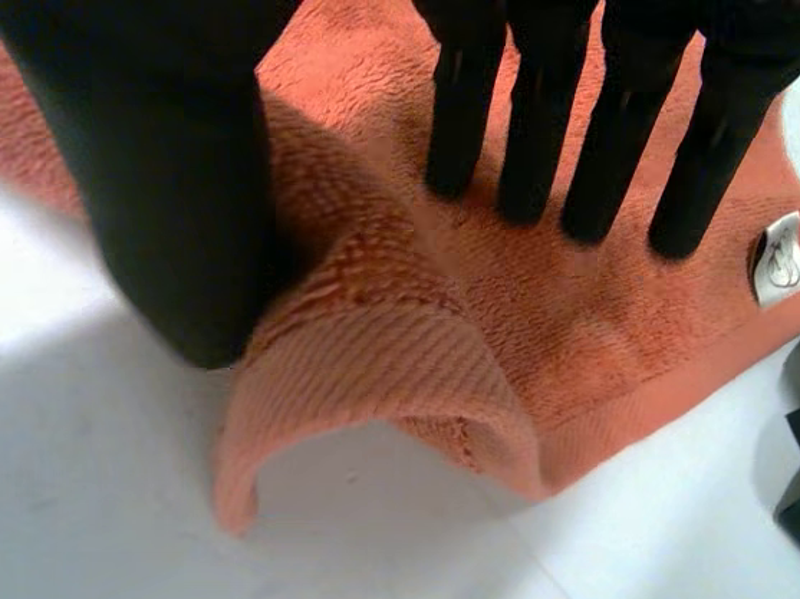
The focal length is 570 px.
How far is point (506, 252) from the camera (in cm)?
17.5
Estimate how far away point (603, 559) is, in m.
0.149
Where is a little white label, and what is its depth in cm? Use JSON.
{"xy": [783, 262], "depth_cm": 22.9}
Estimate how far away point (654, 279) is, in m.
0.195
